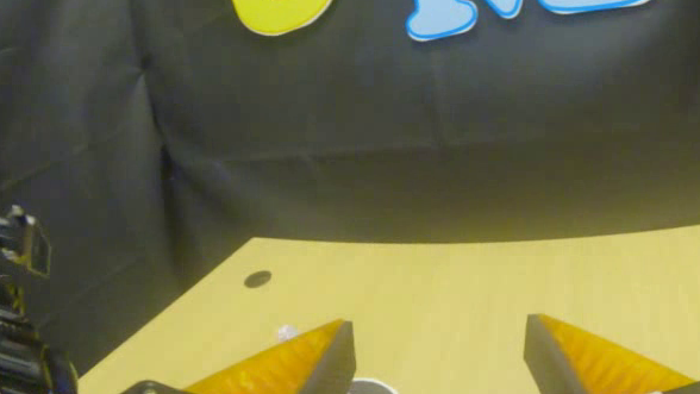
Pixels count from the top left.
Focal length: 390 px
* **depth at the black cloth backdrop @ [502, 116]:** 50 cm
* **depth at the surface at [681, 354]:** 24 cm
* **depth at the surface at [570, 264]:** 45 cm
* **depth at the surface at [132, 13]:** 84 cm
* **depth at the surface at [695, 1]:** 25 cm
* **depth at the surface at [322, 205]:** 81 cm
